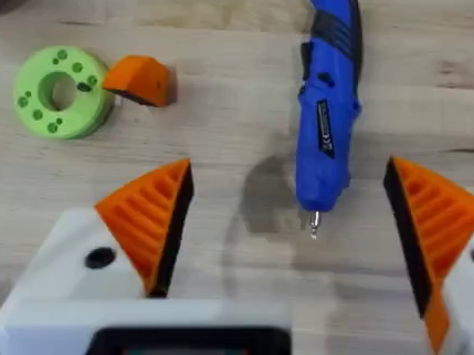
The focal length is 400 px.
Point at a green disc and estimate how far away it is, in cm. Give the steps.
Pixel: (60, 91)
Endpoints: (63, 45), (63, 138)
Apparent span = 138 - 45 = 93 px
Physical span ~ 8.8 cm
Distance from the camera = focal length * physical span / apparent span = 400 * 8.8 / 93 = 37.8 cm
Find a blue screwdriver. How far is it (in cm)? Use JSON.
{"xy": [324, 112], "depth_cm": 34.7}
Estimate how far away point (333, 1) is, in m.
0.359
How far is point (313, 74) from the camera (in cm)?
35.5
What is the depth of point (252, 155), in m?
0.389
